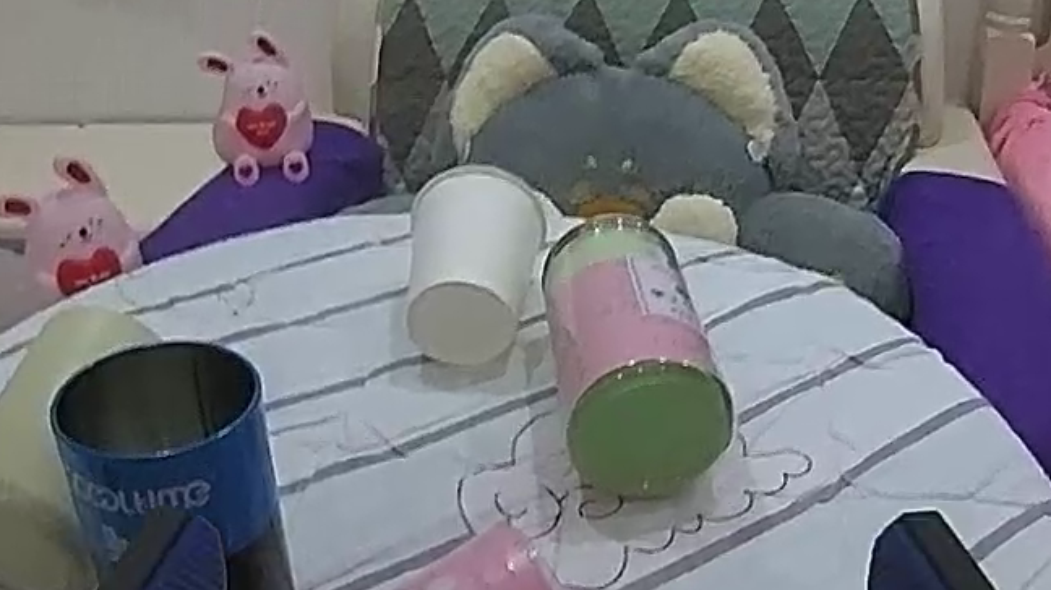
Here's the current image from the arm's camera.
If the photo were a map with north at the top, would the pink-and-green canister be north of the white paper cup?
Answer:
no
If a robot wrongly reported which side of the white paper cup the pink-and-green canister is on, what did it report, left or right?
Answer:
left
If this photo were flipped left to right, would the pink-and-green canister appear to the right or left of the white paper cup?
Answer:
left
